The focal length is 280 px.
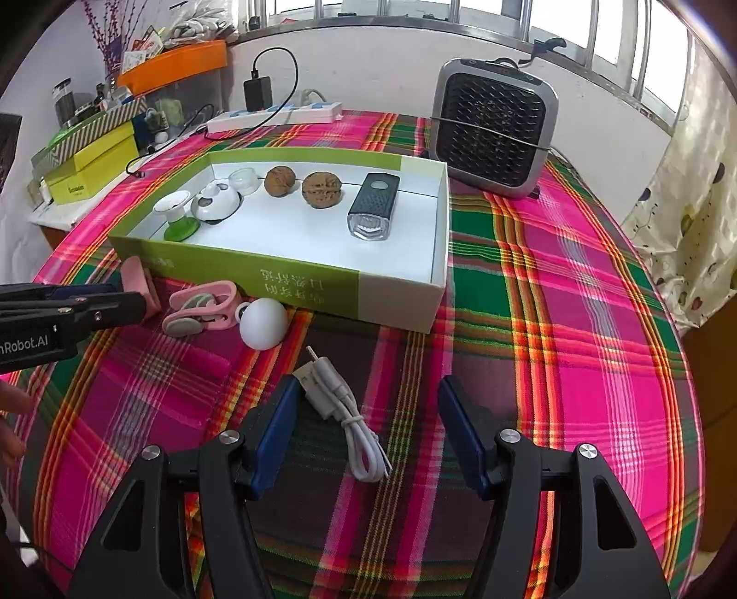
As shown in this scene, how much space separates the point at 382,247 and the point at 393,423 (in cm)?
11.3

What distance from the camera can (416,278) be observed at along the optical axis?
16.5cm

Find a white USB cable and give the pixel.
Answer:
(346, 414)

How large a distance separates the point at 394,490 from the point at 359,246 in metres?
0.144

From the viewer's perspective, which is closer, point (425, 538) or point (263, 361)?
point (425, 538)

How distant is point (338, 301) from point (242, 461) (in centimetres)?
8.7

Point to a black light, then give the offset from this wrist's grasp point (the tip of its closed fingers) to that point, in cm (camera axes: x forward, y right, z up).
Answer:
[374, 206], offset (4.6, 0.4, 10.3)

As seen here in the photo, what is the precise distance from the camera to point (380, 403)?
0.122 meters

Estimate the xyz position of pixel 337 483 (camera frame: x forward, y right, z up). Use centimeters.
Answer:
(9.9, -1.2, -7.0)

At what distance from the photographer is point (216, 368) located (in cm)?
12.8

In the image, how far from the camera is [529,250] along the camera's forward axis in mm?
193

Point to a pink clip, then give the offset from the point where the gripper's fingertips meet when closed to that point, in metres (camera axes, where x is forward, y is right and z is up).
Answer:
(136, 276), offset (0.006, -0.147, 0.057)

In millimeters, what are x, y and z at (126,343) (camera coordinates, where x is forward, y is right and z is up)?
(131, -153, -21)

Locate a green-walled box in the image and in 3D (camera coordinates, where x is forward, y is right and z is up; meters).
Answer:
[295, 278], at (0.131, -0.034, 0.014)

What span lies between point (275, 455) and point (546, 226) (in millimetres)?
271

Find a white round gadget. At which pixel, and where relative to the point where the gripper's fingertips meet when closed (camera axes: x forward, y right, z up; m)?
[216,202], offset (0.065, -0.122, 0.122)

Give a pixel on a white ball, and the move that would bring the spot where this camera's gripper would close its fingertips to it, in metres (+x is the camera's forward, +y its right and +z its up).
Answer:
(263, 322), offset (-0.008, -0.047, 0.030)

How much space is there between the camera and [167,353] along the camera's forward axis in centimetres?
13.1

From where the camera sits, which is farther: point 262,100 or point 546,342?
point 262,100

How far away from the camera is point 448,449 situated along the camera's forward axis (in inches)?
4.27

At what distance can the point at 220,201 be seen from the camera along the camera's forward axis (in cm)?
19.7

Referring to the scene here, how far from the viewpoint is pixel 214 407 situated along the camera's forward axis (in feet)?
0.377

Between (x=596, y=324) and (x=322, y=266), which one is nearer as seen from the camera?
(x=322, y=266)
